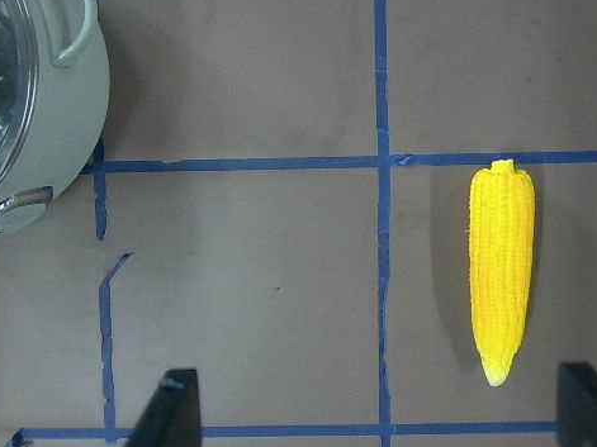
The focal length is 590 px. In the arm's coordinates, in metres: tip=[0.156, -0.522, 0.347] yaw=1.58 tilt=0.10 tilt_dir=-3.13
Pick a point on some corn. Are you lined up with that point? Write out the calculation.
Corn: pixel (501, 194)
Where the gripper would land: (349, 232)
Gap right in the image ≈ 0.118 m
Gap up in the image ≈ 0.032 m
Image right, in the arm's axes = (cos(yaw), sin(yaw)) = (cos(1.58), sin(1.58)) = (-0.009, 1.000)
Image up, in the arm's axes = (-sin(yaw), cos(yaw)) = (-1.000, -0.009)
Move = gap right × image right + gap up × image up = 0.118 × (-0.009, 1.000) + 0.032 × (-1.000, -0.009) = (-0.033, 0.118) m
Goal = tip + move = (0.156, -0.522) + (-0.033, 0.118) = (0.123, -0.404) m
Distance to move = √((-0.033)² + 0.118²) = 0.123 m
Lined up (within 0.02 m)? 0.123 ≥ 0.02, so no
